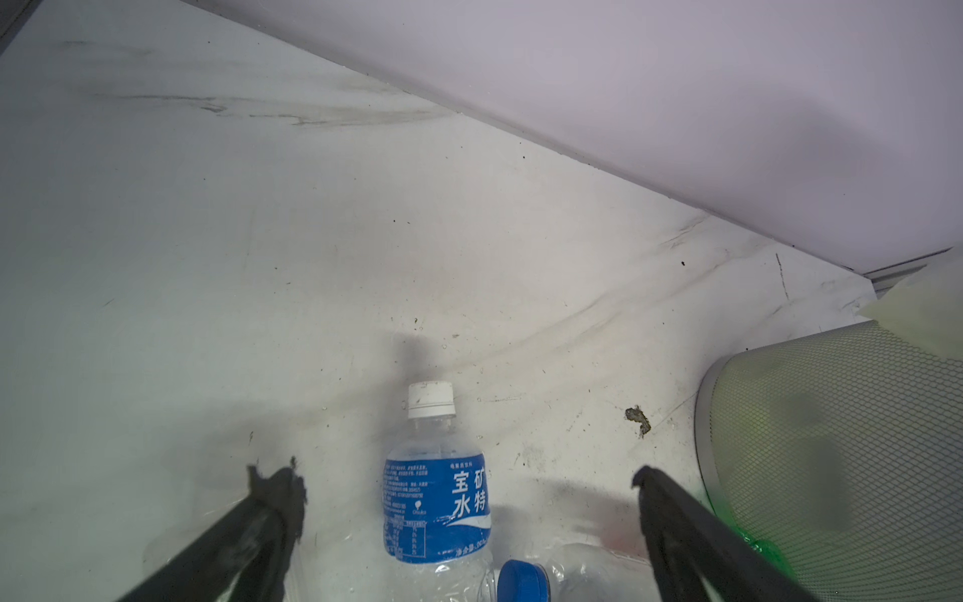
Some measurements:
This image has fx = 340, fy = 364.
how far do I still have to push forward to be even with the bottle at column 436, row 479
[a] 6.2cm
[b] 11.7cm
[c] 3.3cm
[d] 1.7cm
a
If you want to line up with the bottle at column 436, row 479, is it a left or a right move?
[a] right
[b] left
b
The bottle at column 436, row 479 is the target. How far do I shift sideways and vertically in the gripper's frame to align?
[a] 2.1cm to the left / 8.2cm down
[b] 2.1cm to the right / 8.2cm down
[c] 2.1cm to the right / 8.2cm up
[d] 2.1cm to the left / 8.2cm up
a
